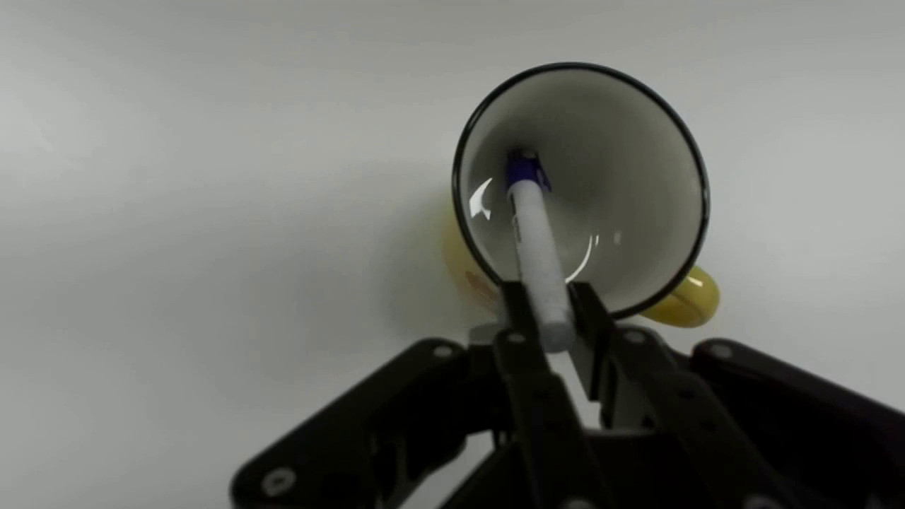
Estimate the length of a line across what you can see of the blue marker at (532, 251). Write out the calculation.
Actual span: about 1.3 cm
Edge pixels: (517, 254), (556, 247)
Span in pixels = sqrt((556 - 517)^2 + (254 - 247)^2) = 40 px
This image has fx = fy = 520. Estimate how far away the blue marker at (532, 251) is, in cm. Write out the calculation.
Distance = focal length * actual span / span in pixels = 520 * 1.3 / 40 = 16.9 cm
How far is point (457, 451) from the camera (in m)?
0.124
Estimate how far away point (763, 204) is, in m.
0.286
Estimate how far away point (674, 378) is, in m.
0.104
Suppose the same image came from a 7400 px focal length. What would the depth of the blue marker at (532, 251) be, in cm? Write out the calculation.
Distance = focal length * actual span / span in pixels = 7400 * 1.3 / 40 = 240.5 cm
